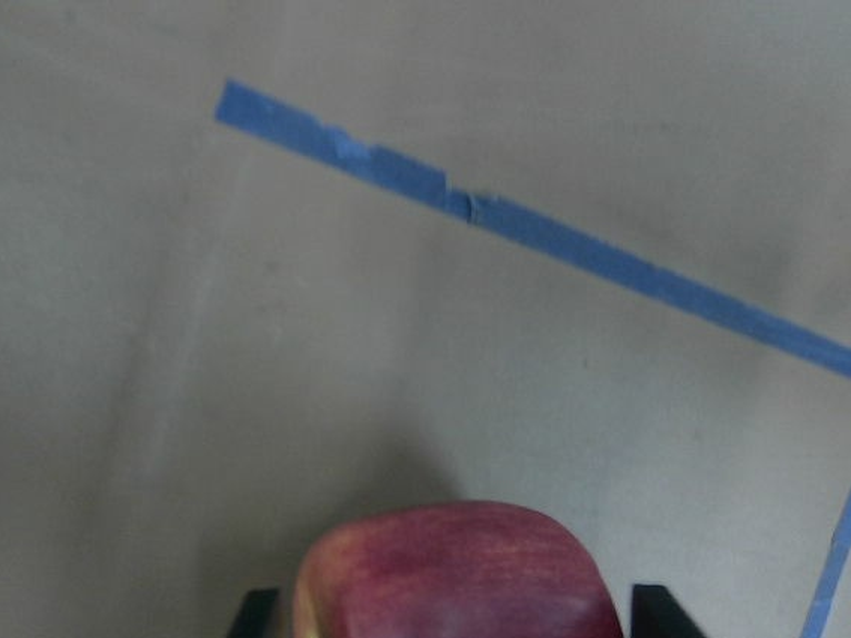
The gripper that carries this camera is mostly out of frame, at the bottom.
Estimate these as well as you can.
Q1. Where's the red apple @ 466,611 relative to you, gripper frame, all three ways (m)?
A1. 0.001 to the right, then 0.013 up, then 0.025 back

